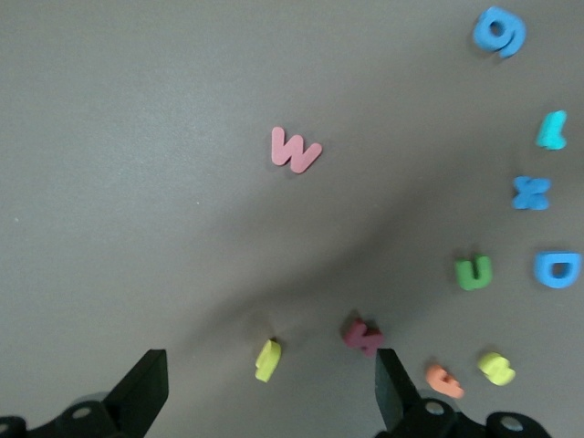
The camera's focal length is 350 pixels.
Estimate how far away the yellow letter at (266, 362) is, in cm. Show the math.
Actual span ≈ 2.9 cm
Opposite edges: (258, 378), (278, 341)
Apparent span = √((278 − 258)² + (378 − 341)²) = 42 px
Depth = focal length × actual span / apparent span = 350 × 2.9 / 42 = 24.2 cm
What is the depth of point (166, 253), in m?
0.249
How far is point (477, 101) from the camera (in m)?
0.255
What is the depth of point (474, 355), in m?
0.287
